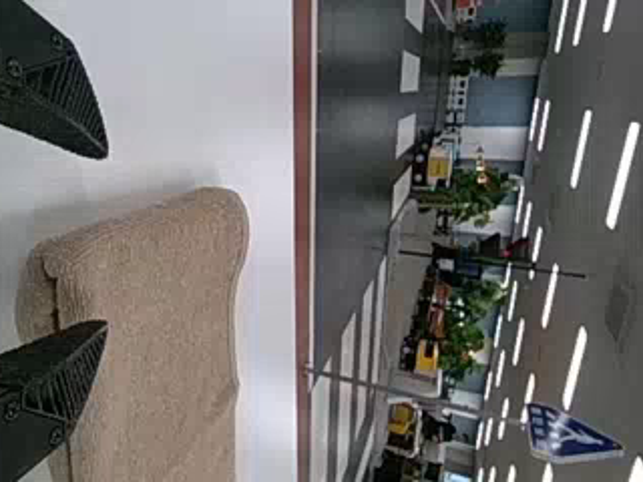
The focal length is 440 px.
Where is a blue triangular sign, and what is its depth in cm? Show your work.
Position in the image: (567, 442)
Endpoints: (529, 433), (603, 433)
Span in the image = 603 - 529 = 74 px
Physical span ≈ 43.3 cm
Distance from the camera = focal length × physical span / span in the image = 440 × 43.3 / 74 = 257.5 cm
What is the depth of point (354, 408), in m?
5.583
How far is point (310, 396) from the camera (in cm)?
364.0
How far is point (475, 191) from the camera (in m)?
8.336
